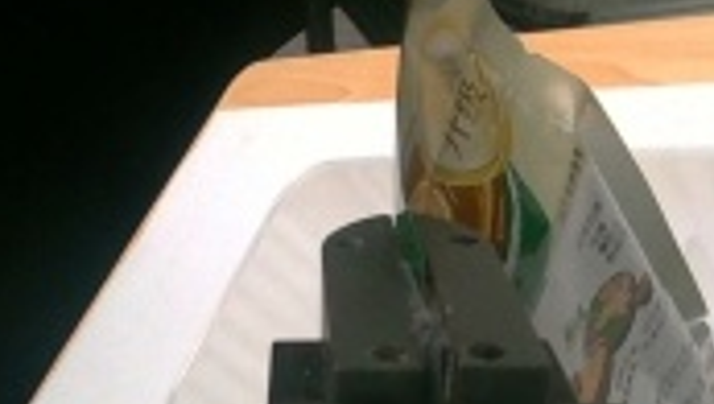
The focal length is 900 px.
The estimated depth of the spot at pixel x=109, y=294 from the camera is 603 millimetres.
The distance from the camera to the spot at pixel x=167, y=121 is 1373 millimetres.
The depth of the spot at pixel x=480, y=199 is 140 millimetres.
